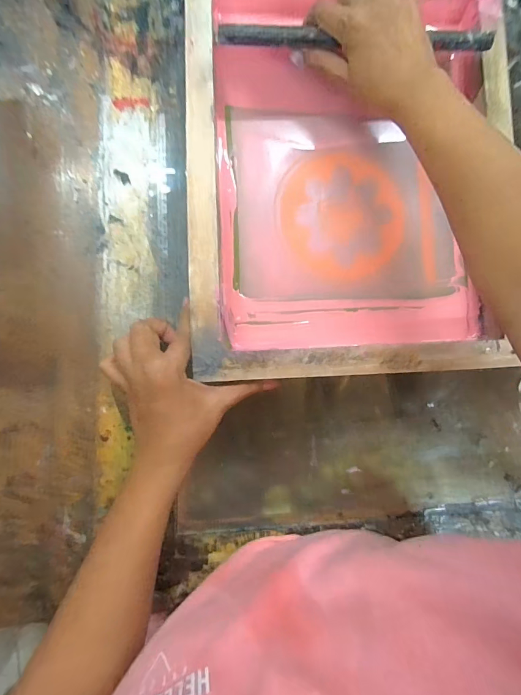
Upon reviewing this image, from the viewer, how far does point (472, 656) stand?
0.642 ft

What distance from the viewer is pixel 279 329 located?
406 mm

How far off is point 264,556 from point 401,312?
29.0cm

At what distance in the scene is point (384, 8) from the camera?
294 mm

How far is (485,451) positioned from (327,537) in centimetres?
21.3

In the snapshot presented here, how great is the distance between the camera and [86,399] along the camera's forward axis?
0.397 m

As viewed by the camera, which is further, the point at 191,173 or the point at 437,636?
the point at 191,173

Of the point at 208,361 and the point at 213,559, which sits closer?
the point at 208,361

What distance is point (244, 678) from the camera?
0.229 meters

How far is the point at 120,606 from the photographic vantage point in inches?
12.91

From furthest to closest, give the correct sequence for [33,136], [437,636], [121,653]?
[33,136], [121,653], [437,636]

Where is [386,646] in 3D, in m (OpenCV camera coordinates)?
(0.074, 0.171, 0.223)

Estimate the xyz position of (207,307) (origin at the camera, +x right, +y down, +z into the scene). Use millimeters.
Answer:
(-51, -42, 366)

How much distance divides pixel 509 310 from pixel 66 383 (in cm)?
41.6

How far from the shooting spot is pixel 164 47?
39.4 centimetres

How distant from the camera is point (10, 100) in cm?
39.0

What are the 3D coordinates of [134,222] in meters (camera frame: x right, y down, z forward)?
(-0.136, -0.138, 0.397)

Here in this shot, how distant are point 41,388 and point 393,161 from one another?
0.455m

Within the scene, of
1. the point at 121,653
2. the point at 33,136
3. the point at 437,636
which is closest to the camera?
the point at 437,636

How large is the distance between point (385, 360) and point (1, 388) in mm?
394

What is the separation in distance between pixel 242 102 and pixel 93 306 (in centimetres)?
27.9

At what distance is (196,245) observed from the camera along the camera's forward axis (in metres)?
0.365
